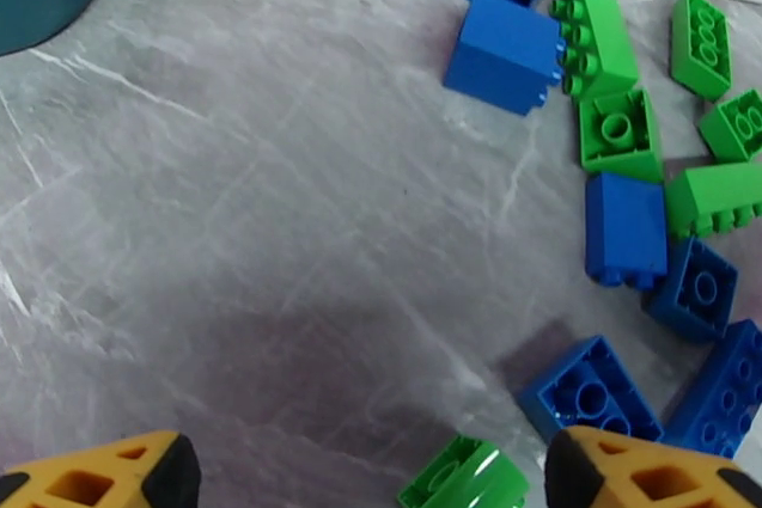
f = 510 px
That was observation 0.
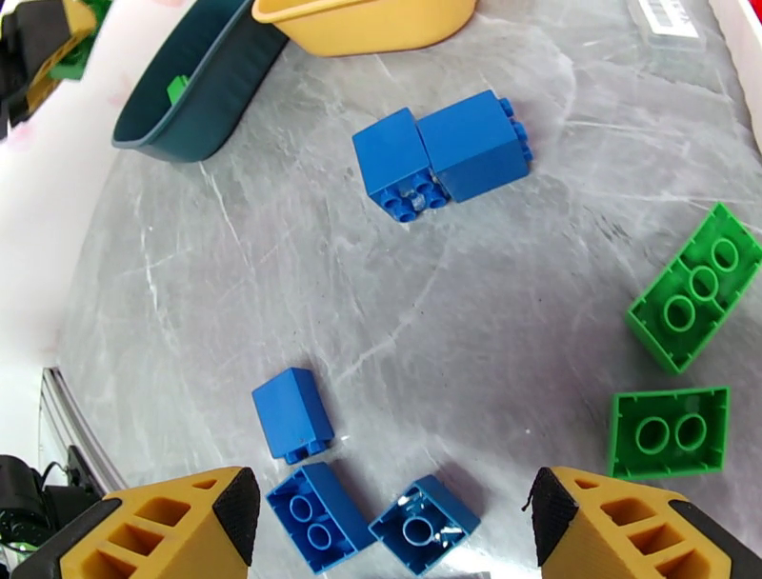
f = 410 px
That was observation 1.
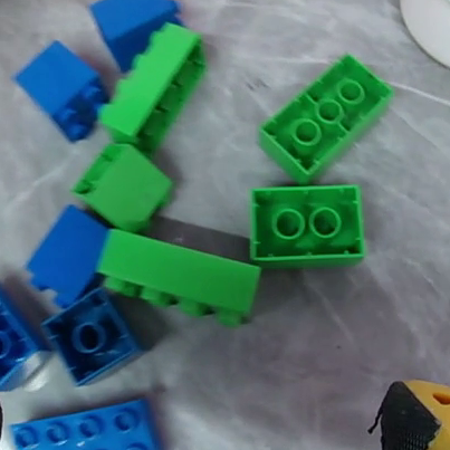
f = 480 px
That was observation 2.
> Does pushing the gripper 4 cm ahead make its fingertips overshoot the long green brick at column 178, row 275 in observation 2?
no
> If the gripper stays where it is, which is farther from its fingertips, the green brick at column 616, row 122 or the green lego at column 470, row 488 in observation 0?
the green brick
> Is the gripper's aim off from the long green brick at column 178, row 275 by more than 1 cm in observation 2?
yes
